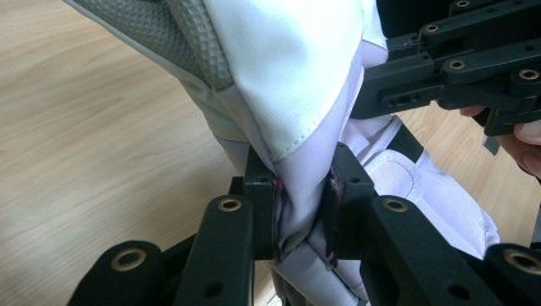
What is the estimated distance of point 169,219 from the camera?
21.6cm

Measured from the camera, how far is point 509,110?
0.352 ft

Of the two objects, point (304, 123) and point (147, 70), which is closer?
point (304, 123)

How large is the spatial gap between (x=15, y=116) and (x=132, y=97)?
0.084 metres

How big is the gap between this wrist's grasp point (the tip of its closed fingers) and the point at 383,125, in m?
0.062

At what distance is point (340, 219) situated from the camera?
0.078m

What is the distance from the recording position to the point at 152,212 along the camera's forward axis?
0.214 metres

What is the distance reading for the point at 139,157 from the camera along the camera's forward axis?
230mm

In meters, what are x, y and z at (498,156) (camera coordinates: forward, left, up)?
(0.391, -0.324, -0.004)

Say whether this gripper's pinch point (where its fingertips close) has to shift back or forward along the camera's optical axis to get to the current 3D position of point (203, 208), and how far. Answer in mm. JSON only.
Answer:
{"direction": "forward", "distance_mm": 115}

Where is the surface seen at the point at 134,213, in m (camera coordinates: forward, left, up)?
(0.210, 0.104, -0.046)

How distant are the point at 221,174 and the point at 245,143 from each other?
15.6 centimetres

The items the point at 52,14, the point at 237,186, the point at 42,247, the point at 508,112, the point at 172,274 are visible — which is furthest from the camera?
the point at 52,14

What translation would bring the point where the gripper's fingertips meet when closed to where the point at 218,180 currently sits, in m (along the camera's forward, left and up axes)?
(0.131, 0.055, -0.016)

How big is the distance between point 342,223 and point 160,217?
0.175m

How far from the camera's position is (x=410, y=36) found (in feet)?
0.468

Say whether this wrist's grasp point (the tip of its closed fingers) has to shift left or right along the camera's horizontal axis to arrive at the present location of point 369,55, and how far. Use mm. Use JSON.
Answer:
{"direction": "right", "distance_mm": 37}

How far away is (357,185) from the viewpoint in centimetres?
7.6

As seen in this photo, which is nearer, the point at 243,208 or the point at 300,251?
the point at 243,208

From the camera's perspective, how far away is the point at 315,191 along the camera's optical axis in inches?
3.41

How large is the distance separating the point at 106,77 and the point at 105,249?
15.5 centimetres

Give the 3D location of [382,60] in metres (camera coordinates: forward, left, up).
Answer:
(0.134, -0.054, 0.045)

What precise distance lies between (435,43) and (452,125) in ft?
1.010

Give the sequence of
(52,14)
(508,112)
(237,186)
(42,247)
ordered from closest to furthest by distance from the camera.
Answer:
(237,186) < (508,112) < (42,247) < (52,14)

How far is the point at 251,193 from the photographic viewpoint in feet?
0.256

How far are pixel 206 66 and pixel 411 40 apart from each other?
11.8cm

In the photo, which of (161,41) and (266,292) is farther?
(266,292)
